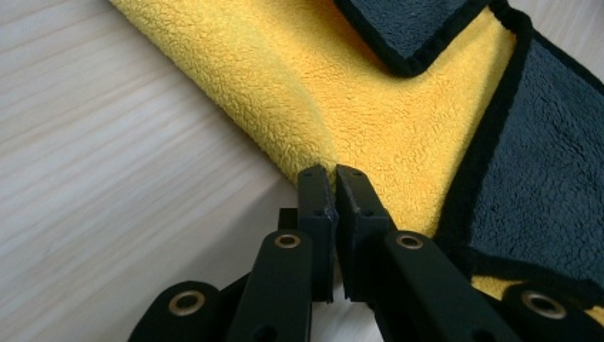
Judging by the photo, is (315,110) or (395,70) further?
(395,70)

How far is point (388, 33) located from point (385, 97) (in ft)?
0.138

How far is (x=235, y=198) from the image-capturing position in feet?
0.364

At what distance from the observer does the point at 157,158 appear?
110 millimetres

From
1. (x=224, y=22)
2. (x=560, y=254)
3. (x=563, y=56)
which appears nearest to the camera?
(x=224, y=22)

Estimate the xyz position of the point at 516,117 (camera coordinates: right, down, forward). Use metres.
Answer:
(0.115, -0.029, 0.165)

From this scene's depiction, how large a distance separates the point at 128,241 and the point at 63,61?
0.247 feet

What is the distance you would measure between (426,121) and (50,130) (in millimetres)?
152

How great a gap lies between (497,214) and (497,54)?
0.348 ft

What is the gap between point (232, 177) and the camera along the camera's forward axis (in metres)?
0.114

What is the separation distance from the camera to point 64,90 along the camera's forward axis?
0.112m

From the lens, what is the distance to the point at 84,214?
0.097 meters

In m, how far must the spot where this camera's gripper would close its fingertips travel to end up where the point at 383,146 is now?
0.034

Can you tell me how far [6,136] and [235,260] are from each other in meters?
0.085

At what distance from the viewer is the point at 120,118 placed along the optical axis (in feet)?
0.369

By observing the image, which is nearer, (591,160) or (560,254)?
(560,254)

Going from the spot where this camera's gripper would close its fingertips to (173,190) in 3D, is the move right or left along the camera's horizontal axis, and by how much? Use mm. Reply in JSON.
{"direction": "left", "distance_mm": 54}

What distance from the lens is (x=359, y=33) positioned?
5.93 inches

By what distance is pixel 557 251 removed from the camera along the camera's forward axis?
13.5 centimetres

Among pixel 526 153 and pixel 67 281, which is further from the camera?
pixel 526 153

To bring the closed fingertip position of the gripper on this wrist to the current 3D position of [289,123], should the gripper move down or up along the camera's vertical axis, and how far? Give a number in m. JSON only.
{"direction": "up", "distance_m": 0.023}

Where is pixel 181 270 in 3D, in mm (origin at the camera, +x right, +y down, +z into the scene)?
(-38, 31, 98)

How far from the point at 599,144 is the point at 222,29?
0.205 meters

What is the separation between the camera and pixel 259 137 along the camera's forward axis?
0.331ft

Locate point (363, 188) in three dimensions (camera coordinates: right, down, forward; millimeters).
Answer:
(17, 5, 87)

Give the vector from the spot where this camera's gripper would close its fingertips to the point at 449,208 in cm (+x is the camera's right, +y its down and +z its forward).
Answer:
(4.8, 0.7, 0.8)

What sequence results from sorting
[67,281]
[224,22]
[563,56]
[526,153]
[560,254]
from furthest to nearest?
[563,56] → [526,153] → [560,254] → [224,22] → [67,281]
